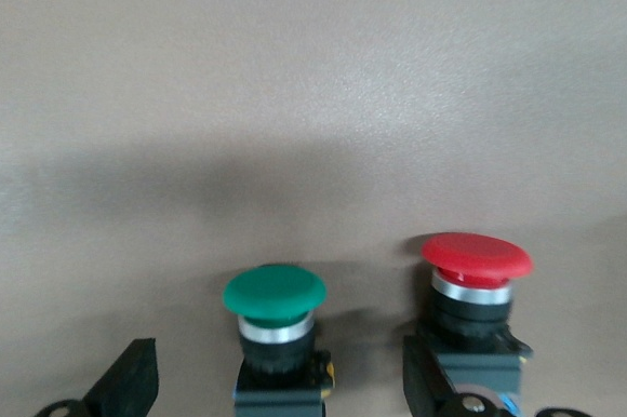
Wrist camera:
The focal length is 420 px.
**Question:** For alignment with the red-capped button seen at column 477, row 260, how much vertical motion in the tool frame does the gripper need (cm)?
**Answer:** Up 3.7 centimetres.

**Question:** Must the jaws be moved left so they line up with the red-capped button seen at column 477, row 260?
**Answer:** No.

